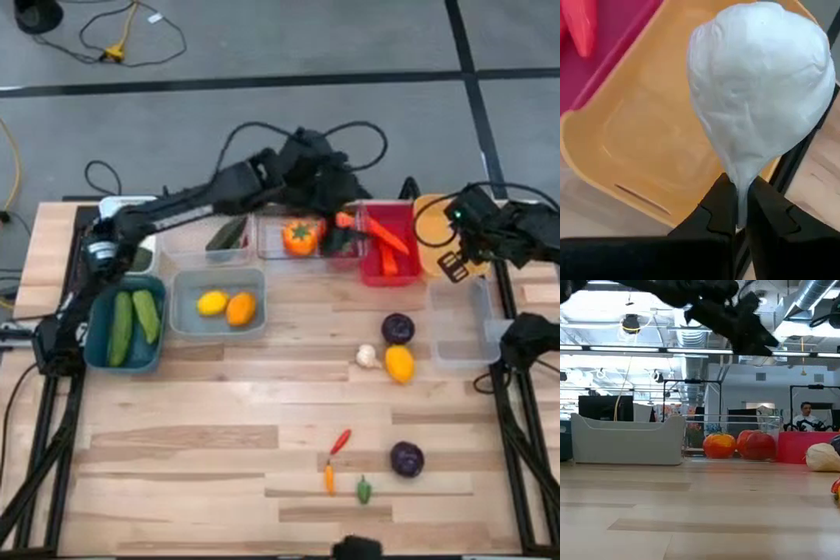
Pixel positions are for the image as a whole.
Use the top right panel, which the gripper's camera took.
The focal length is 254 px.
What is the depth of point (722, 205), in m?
0.074
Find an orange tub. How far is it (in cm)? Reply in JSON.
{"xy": [641, 148], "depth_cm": 23.3}
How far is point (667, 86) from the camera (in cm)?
24.3
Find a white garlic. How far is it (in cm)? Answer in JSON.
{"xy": [761, 78], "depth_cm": 7.9}
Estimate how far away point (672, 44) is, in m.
0.245
